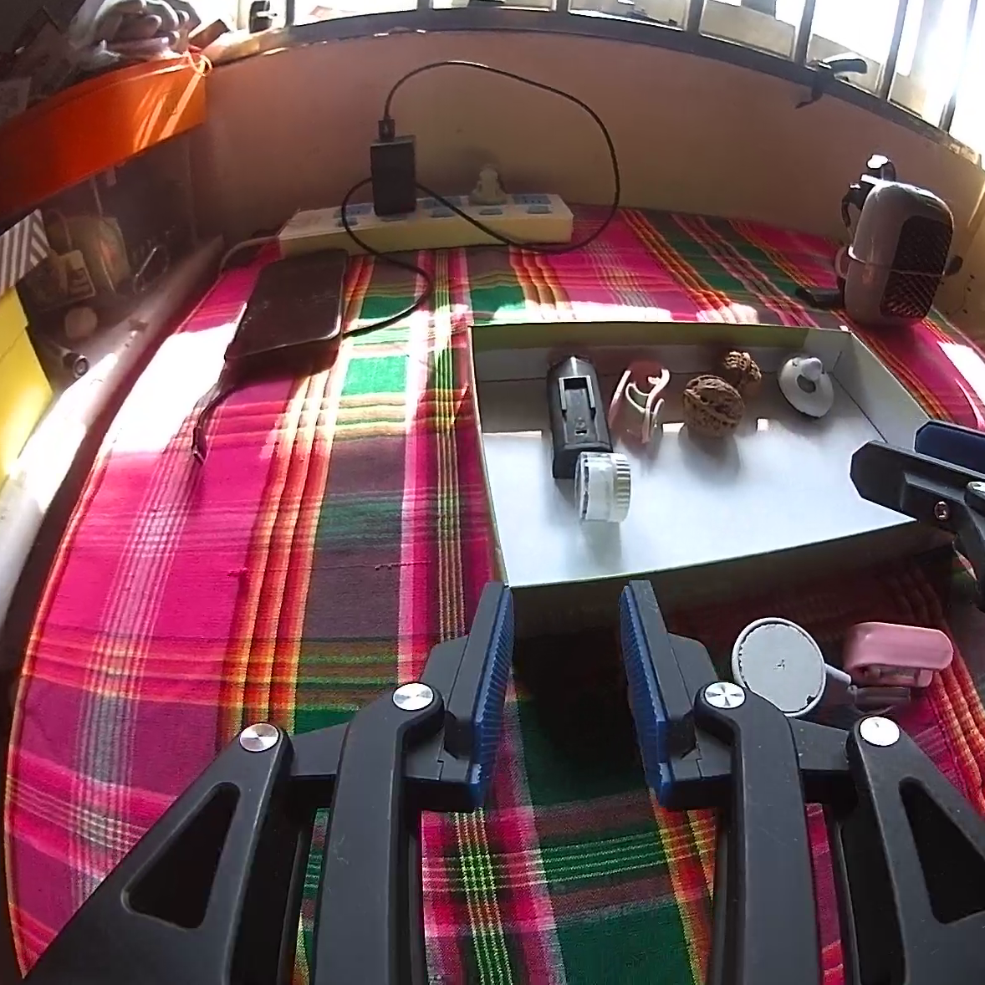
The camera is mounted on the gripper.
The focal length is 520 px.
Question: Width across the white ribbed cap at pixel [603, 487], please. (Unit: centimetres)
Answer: Around 2.1 cm across.

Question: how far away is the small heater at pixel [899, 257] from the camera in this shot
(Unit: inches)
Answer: The camera is 13.0 in from the small heater at pixel [899, 257].

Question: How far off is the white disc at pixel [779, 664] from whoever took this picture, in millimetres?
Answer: Its depth is about 140 mm.

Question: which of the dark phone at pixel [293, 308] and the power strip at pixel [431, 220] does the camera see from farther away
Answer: The power strip is more distant.

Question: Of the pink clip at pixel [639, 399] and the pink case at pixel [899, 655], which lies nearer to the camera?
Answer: That's the pink case.

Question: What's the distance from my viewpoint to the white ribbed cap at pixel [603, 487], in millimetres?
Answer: 193 mm or so.

